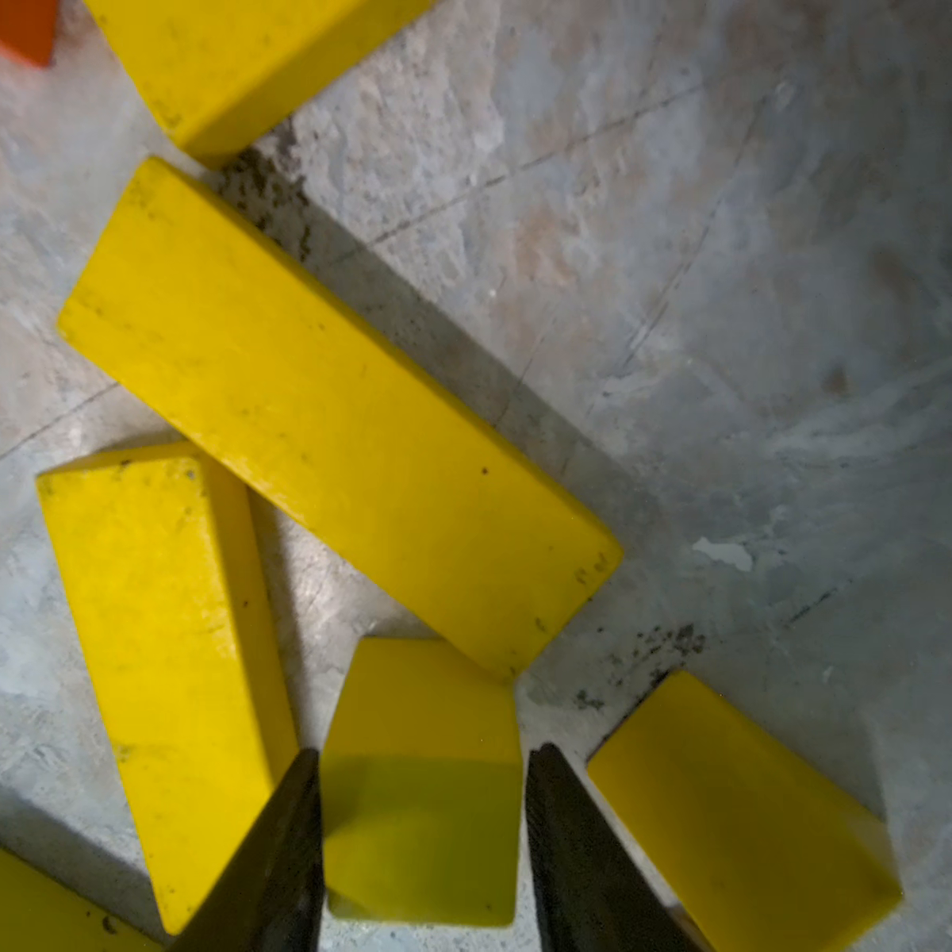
Which side is the short yellow brick near <420, 768> on compared to the yellow block near <145, 513> in the image, right or left? right
On which side of the yellow bar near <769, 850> do the gripper's jaws appear in the photo, left or right? left
Quick one: in the image, is the yellow block near <145, 513> down or up from the yellow bar? up
In this photo, which way must the yellow block near <145, 513> travel vertically to reach the short yellow brick near <420, 768>: up or down? down
